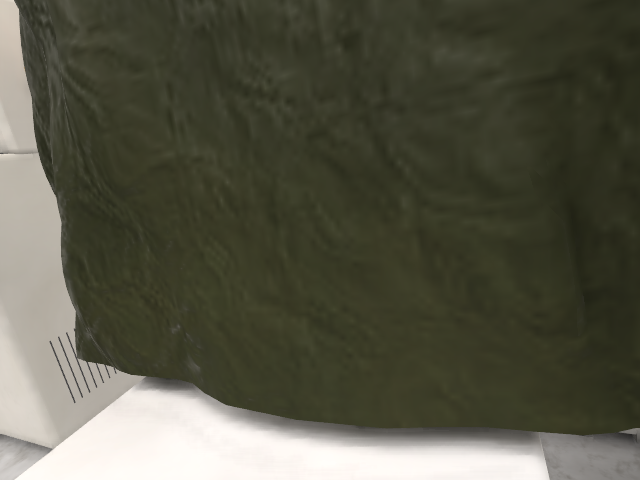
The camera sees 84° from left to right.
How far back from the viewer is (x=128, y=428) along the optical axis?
1.073 feet

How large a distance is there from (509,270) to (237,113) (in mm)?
201

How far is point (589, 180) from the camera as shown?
187mm

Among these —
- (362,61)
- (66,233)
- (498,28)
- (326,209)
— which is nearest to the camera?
(498,28)

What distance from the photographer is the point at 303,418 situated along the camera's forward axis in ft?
0.864

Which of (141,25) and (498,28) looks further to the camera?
(141,25)

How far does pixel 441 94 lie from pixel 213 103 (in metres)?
0.159

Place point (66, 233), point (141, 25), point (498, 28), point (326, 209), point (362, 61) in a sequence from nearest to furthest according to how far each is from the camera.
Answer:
point (498, 28) → point (362, 61) → point (326, 209) → point (141, 25) → point (66, 233)

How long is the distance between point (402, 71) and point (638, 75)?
111mm

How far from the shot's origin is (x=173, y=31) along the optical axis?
25.3 cm

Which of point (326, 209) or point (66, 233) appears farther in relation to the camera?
point (66, 233)

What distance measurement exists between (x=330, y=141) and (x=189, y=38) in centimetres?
13.3

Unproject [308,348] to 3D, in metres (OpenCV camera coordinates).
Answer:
(-0.008, 0.079, 0.256)

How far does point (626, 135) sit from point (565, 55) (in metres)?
0.051

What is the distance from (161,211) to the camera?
0.291 metres

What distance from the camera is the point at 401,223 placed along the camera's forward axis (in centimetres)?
20.8

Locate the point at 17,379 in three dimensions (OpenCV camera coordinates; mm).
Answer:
(-792, 365, 924)

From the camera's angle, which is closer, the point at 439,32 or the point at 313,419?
the point at 439,32

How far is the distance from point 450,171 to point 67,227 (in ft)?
1.176

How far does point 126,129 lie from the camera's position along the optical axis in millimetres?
280

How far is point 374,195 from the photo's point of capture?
0.212 m

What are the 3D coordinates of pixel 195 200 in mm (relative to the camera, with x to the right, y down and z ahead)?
(-97, -31, 276)

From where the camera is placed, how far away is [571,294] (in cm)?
19.1
